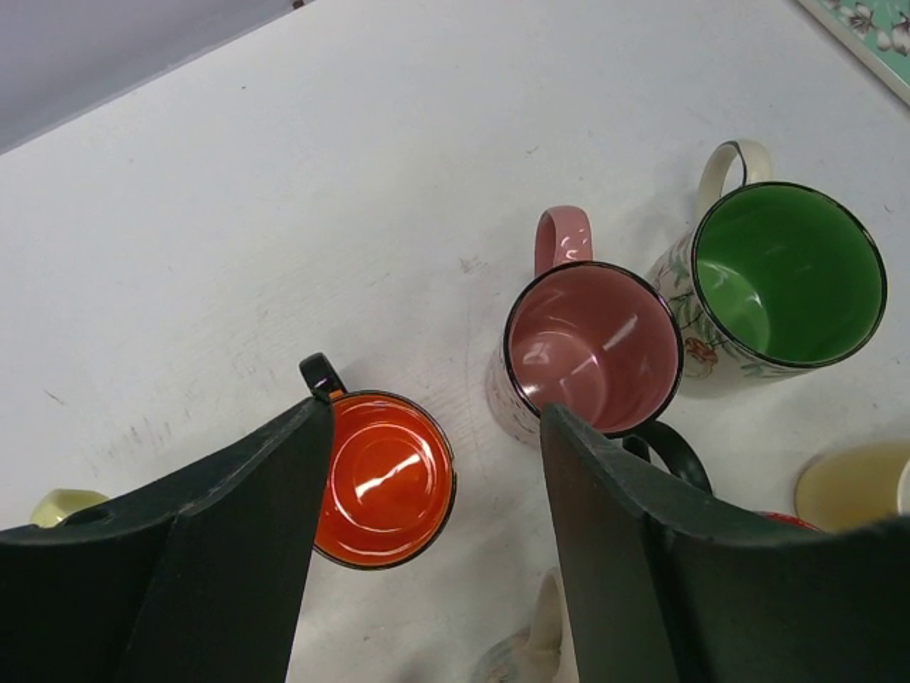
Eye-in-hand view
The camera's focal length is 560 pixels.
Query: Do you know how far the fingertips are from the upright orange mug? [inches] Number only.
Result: 8.7
